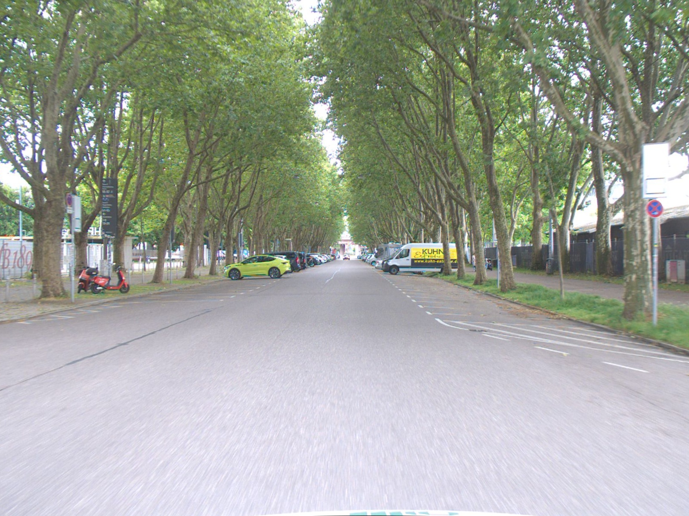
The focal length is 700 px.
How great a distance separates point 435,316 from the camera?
62.7 feet

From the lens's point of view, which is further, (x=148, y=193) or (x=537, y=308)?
(x=148, y=193)

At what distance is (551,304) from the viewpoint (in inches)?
951

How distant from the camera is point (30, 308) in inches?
912

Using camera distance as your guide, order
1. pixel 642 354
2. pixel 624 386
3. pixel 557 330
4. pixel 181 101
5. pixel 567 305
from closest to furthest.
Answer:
1. pixel 624 386
2. pixel 642 354
3. pixel 557 330
4. pixel 567 305
5. pixel 181 101

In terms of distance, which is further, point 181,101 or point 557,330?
point 181,101

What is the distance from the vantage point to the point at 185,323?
16624 mm

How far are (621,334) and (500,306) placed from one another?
8.98 metres

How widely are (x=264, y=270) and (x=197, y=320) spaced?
1214 inches

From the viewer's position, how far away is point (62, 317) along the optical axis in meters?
20.5

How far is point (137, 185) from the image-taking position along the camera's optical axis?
52876mm

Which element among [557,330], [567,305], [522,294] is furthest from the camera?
[522,294]

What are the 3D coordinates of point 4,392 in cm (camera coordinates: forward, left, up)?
(833, 399, -151)

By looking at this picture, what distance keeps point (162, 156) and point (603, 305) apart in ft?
147

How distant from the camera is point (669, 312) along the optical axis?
17.2 metres

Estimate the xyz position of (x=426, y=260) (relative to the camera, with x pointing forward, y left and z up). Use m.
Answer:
(58.09, -6.88, -0.23)

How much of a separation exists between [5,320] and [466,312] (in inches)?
518

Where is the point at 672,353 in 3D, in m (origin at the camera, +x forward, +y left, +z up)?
(12.37, -5.92, -1.65)

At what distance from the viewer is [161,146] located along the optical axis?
57.0 meters

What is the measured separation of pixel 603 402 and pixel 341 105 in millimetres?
37162

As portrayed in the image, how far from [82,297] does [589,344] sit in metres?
21.8

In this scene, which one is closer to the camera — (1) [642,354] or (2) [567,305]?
(1) [642,354]

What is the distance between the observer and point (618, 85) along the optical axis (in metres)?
17.0
